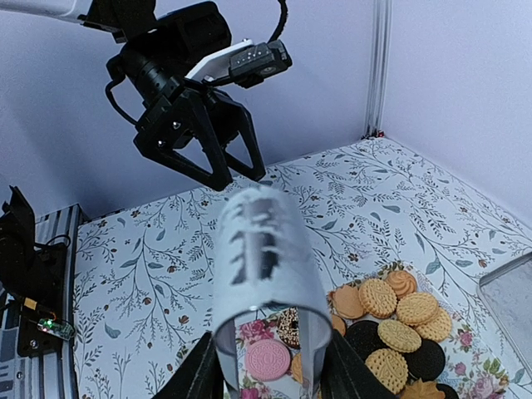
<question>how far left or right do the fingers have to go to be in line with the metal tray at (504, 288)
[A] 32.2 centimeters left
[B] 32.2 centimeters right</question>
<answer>[B] 32.2 centimeters right</answer>
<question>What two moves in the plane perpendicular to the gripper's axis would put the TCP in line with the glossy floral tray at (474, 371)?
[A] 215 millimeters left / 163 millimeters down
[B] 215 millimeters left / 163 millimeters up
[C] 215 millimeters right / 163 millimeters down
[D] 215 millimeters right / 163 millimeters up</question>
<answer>[C] 215 millimeters right / 163 millimeters down</answer>
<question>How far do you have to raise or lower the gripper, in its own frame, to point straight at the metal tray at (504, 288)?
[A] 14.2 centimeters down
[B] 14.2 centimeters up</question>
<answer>[A] 14.2 centimeters down</answer>
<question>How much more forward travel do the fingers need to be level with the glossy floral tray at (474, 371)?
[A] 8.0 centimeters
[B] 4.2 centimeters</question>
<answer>[B] 4.2 centimeters</answer>
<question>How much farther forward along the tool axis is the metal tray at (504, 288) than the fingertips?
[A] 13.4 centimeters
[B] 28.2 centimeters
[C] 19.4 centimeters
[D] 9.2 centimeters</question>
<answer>[A] 13.4 centimeters</answer>
